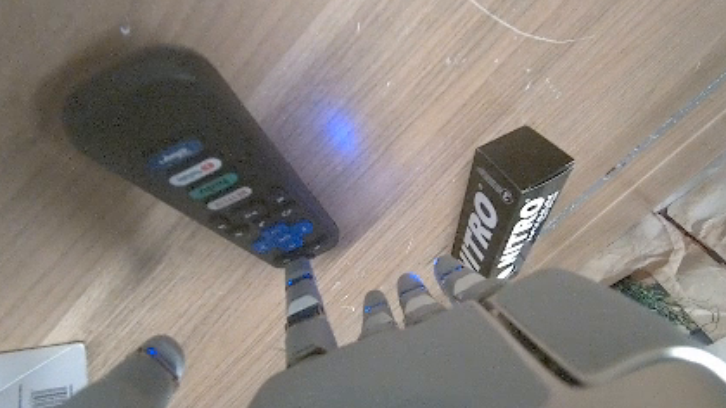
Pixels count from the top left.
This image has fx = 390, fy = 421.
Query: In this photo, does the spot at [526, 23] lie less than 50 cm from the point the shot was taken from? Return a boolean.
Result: True
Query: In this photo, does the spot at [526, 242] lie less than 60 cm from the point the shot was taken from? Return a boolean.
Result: True
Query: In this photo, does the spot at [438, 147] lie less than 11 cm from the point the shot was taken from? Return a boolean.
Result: False
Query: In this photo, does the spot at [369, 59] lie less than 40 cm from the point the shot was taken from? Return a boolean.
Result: True
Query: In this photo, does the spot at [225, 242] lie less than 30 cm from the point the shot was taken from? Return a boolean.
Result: True
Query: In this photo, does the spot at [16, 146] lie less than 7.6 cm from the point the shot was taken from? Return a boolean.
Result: False
